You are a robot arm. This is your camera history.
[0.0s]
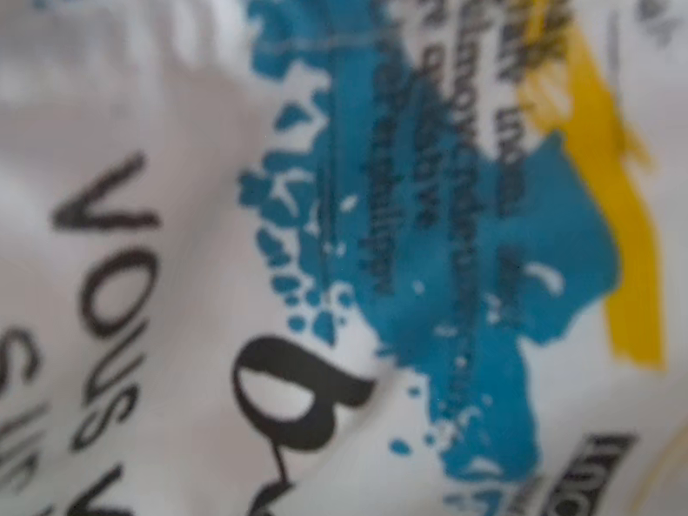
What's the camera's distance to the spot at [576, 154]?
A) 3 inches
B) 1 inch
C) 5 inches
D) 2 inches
A
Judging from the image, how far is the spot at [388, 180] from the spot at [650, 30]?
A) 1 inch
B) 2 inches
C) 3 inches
A
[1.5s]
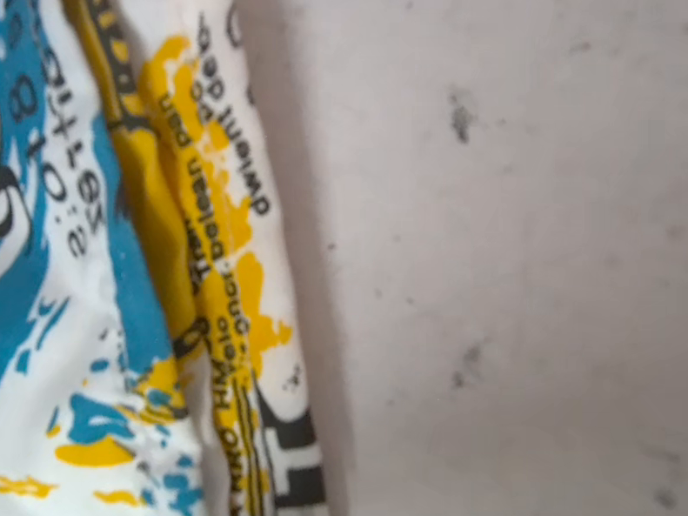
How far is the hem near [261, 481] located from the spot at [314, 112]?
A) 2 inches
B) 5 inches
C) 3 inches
A
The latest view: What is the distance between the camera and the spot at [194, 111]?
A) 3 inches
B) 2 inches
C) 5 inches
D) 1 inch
A
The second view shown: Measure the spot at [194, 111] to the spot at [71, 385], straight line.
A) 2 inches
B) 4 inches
A
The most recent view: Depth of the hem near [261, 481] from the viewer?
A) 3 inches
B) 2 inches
A
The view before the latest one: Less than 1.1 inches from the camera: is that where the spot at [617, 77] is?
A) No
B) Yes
A
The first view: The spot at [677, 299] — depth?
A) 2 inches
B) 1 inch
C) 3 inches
C
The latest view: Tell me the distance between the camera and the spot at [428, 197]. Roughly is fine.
3 inches
